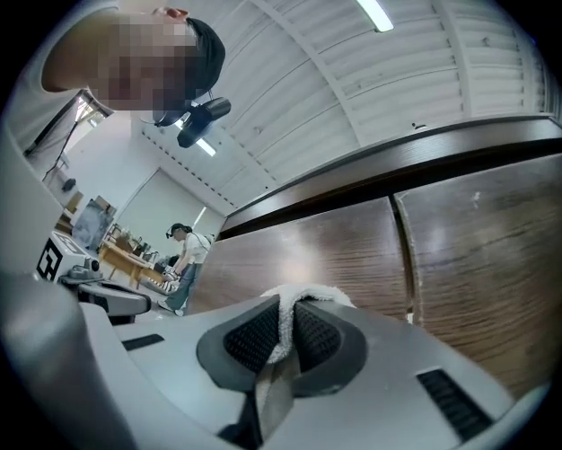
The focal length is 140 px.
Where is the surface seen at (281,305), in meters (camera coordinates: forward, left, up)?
(0.095, 0.000, -0.062)

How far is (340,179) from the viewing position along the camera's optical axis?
165 mm

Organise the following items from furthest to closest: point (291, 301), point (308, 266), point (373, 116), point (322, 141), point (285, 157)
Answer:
point (285, 157), point (322, 141), point (373, 116), point (308, 266), point (291, 301)

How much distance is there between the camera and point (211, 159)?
2968 mm

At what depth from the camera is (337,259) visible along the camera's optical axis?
0.387 feet

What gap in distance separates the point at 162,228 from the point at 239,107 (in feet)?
11.601

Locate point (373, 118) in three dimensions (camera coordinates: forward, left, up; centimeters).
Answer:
(147.7, -138.7, 163.2)

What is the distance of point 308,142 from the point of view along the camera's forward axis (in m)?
2.158

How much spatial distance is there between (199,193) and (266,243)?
4.485 meters

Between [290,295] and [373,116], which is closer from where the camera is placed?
[290,295]

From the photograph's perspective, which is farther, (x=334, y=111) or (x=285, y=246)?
(x=334, y=111)

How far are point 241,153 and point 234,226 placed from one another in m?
2.770

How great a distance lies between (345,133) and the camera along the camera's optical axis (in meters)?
1.838

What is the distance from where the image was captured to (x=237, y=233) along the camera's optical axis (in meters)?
0.314

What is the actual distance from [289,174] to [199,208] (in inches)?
119.09

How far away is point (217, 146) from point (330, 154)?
94.22 inches

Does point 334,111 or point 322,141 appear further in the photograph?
point 322,141

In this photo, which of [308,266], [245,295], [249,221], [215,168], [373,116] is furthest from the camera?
[215,168]

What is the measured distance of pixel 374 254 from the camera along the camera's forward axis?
98 mm

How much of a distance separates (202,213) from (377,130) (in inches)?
189.09

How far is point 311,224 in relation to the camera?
0.526 feet

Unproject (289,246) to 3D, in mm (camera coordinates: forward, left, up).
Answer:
(164, -10, -26)

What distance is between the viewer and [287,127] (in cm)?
202.3
